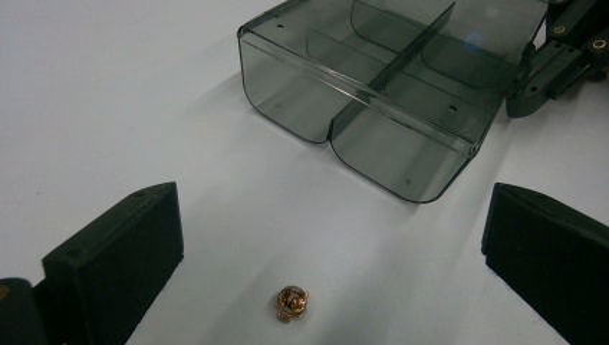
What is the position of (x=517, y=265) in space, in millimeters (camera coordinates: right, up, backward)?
(51, -22, -74)

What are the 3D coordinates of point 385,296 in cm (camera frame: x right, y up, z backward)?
(3.5, -5.3, -13.3)

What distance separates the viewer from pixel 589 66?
0.17m

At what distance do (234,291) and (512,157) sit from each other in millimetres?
176

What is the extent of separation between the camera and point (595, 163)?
191 mm

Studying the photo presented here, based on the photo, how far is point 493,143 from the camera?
0.638 ft

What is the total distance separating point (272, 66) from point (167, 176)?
0.251 feet

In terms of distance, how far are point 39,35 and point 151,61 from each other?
8.7cm

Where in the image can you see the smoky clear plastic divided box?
[372,92]

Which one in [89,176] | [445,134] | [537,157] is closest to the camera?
[445,134]

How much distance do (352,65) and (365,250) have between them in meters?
0.12

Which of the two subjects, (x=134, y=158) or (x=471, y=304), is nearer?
(x=471, y=304)

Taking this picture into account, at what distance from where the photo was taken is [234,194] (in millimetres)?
156

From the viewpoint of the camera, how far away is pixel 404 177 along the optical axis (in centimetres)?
14.8

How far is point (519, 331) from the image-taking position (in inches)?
5.07

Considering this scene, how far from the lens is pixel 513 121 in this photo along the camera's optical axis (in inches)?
8.21

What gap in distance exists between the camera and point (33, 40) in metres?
0.22

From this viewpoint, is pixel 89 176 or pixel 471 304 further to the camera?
pixel 89 176
